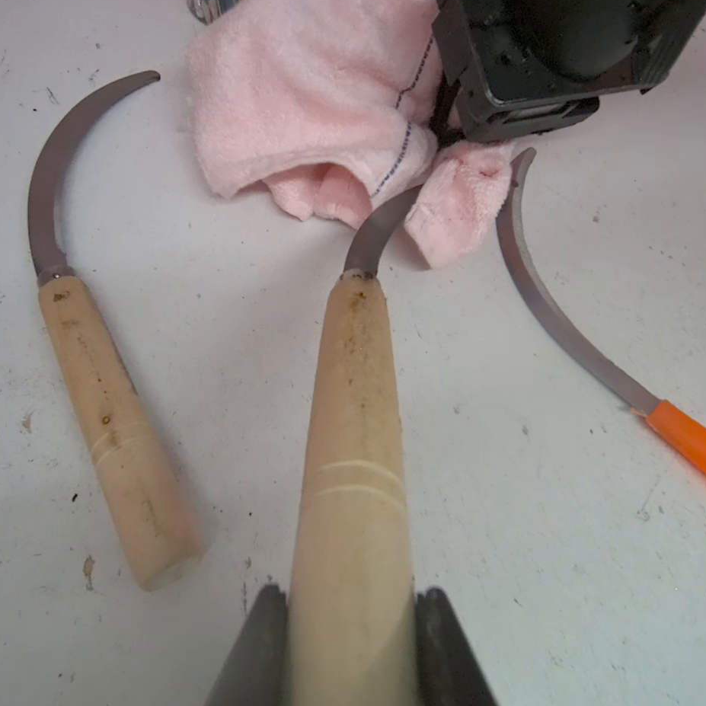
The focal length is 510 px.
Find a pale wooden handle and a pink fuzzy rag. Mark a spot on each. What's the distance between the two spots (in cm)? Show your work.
Pale wooden handle: at (152, 515), depth ≈ 17.3 cm
Pink fuzzy rag: at (315, 67), depth ≈ 23.1 cm
Gap across the image ≈ 17.8 cm
Depth gap = 23.1 - 17.3 = 5.8 cm
Straight-line distance = sqrt(gap across the image^2 + depth gap^2) = sqrt(17.8^2 + 5.8^2) = 18.7 cm
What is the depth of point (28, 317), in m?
0.23
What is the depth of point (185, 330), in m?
0.23
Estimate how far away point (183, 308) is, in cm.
24.0
